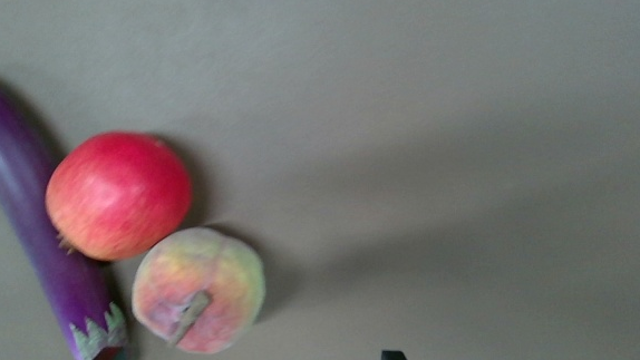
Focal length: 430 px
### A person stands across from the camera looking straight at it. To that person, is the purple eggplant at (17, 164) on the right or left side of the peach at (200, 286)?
right

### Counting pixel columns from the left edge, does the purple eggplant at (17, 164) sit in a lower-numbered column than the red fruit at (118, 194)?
yes

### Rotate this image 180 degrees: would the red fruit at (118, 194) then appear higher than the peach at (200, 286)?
no

